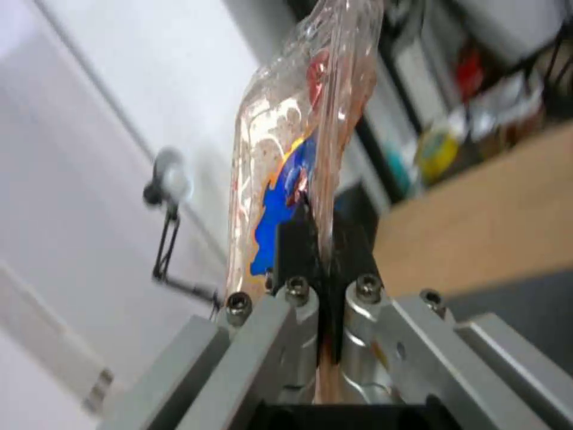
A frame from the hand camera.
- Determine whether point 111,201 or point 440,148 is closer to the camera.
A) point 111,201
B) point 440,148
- B
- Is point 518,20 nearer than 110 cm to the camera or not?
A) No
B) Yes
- A
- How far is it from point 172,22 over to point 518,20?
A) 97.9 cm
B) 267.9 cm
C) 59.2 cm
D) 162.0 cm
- B
